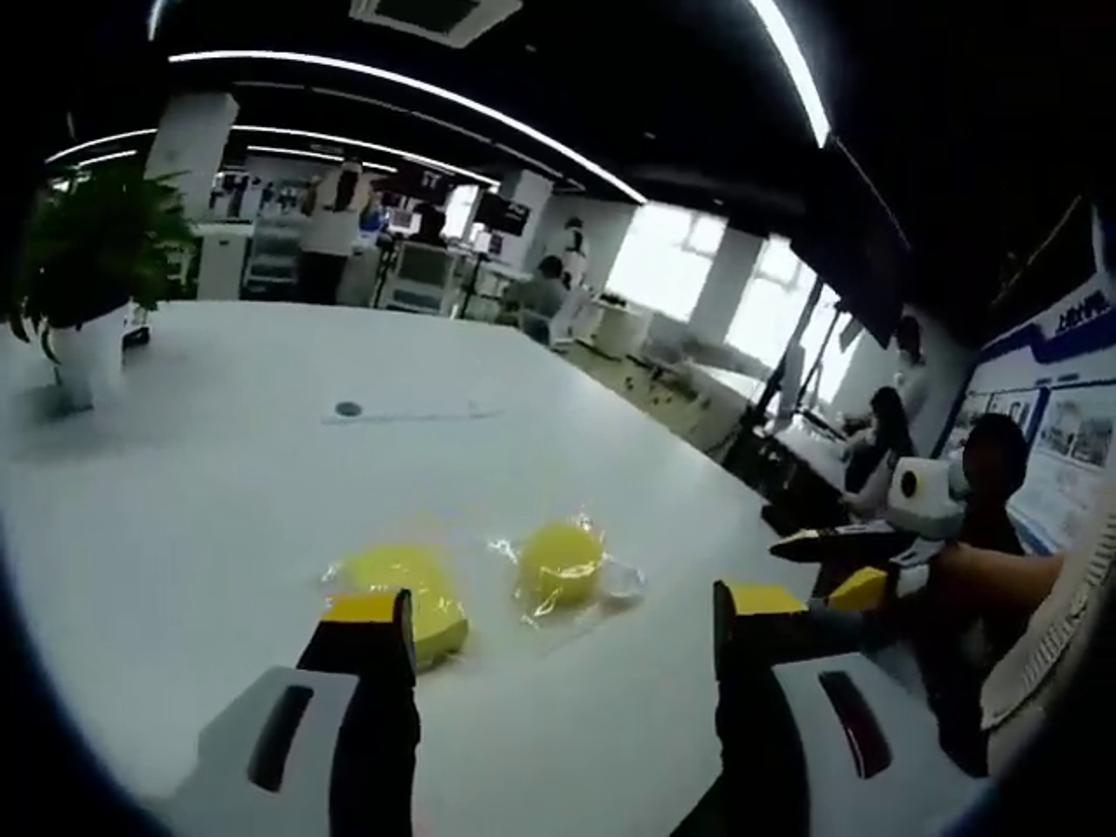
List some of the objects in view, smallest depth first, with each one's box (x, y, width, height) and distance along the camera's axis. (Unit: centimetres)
1. yellow wrapped package: [338, 544, 131, 124]; 21.5 cm
2. yellow wrapped package: [518, 521, 85, 95]; 31.6 cm
3. office chair: [378, 242, 82, 74]; 241.3 cm
4. computer monitor: [380, 160, 75, 46]; 272.8 cm
5. computer monitor: [387, 209, 33, 26]; 284.6 cm
6. office chair: [518, 310, 35, 37]; 302.8 cm
7. computer monitor: [474, 192, 56, 45]; 330.9 cm

